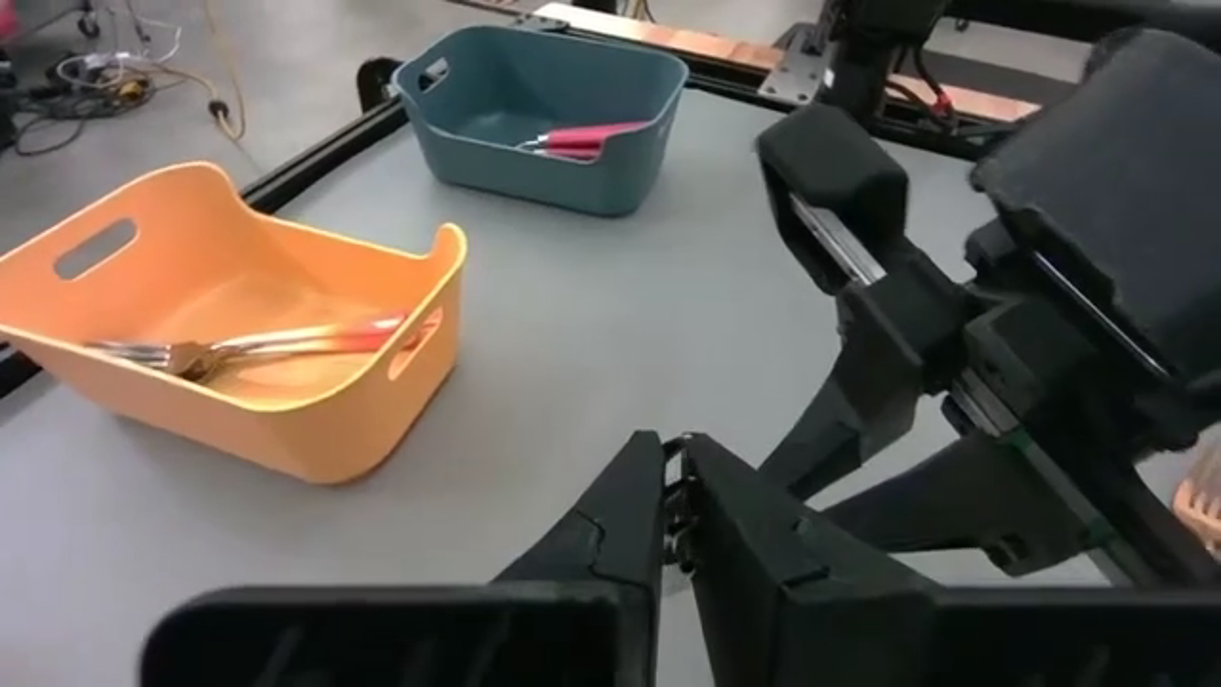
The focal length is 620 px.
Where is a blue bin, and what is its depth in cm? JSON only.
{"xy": [502, 84], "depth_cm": 54.9}
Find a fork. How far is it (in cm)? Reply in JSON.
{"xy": [184, 359], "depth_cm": 33.1}
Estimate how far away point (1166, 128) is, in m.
0.090
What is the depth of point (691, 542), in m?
0.091
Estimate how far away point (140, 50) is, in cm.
259.9
